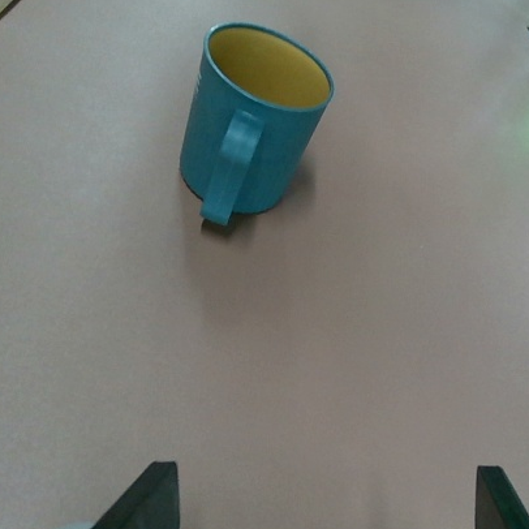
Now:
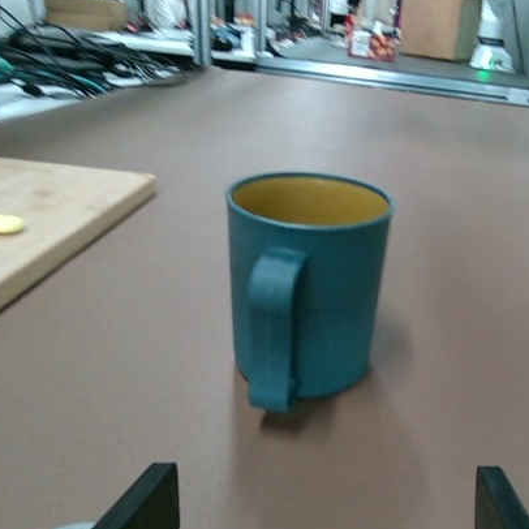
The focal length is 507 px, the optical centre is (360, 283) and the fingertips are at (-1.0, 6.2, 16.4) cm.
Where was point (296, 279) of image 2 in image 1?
[256, 144]
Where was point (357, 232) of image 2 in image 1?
[304, 114]
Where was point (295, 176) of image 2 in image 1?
[258, 30]
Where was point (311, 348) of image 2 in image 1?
[249, 183]
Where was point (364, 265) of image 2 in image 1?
[301, 135]
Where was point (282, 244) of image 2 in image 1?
[247, 109]
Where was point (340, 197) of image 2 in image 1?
[290, 60]
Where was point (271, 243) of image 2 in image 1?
[239, 106]
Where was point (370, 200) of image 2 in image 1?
[314, 73]
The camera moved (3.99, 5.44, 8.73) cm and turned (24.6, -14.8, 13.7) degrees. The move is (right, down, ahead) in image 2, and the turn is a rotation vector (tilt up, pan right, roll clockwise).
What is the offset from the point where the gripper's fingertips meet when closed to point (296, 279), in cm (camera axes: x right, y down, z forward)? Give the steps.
Match in image 1: (256, 144)
Lens distortion: small
With the camera's turn undone = (256, 144) rotated by (-24.6, 14.8, -13.7) degrees = (387, 377)
Parallax in y = 377 - 279 = 98 px
Pixels from centre = 377 - 283 = 94 px
Depth = (focal length * move down - pixels from centre * move ahead) / parallax = (507 * 5.44 - 94 * 8.73) / 98 = (2758.08 - 820.62) / 98 = 1937.46 / 98 = 19.8 cm
Right of the camera = (x - centre x) * depth / focal length = (296 - 360) * 19.8 / 507 = -2.5 cm
Down from the camera = (y - centre y) * depth / focal length = (279 - 283) * 19.8 / 507 = -0.2 cm
Offset = (right, down, depth) - fingertips = (-2.5, -0.2, 19.8) - (-1.0, 6.2, 16.4) = (-1.5, -6.4, 3.4) cm
Is that point where the fingertips would close? no
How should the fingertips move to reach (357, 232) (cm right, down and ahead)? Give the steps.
Match in image 1: (304, 114)
Lens distortion: small
With the camera's turn undone = (304, 114) rotated by (-24.6, 14.8, -13.7) degrees = (425, 339)
Parallax in y = 339 - 232 = 107 px
Pixels from centre = 339 - 283 = 56 px
Depth = (focal length * move down - pixels from centre * move ahead) / parallax = (507 * 5.44 - 56 * 8.73) / 107 = (2758.08 - 488.88) / 107 = 2269.2 / 107 = 21.2 cm
Right of the camera = (x - centre x) * depth / focal length = (357 - 360) * 21.2 / 507 = -0.1 cm
Down from the camera = (y - centre y) * depth / focal length = (232 - 283) * 21.2 / 507 = -2.1 cm
Offset = (right, down, depth) - fingertips = (-0.1, -2.1, 21.2) - (-1.0, 6.2, 16.4) = (0.9, -8.3, 4.8) cm
Is that point where the fingertips would close? no
